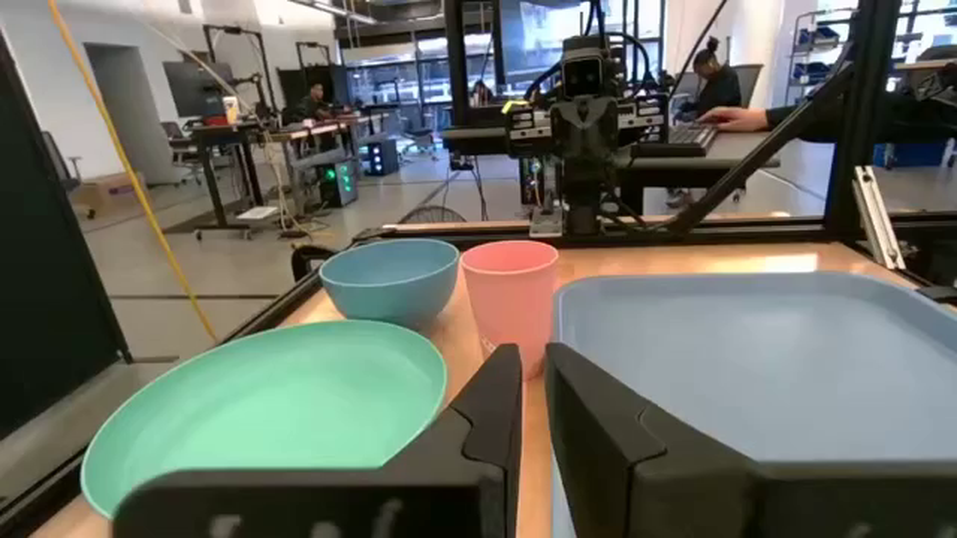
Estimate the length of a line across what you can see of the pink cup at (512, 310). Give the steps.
True size ≈ 6.6 cm
Opposite edges: (473, 310), (551, 310)
Size in the image = 551 − 473 = 78 px
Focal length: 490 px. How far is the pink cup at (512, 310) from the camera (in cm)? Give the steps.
Distance from the camera = focal length × true size ÷ size in the image = 490 × 6.6 ÷ 78 = 41.5 cm
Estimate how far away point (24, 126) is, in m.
1.876
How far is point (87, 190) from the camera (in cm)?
459.0
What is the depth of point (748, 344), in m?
0.448
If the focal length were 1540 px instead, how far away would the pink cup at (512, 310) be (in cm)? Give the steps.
Distance from the camera = focal length × true size ÷ size in the image = 1540 × 6.6 ÷ 78 = 130.3 cm
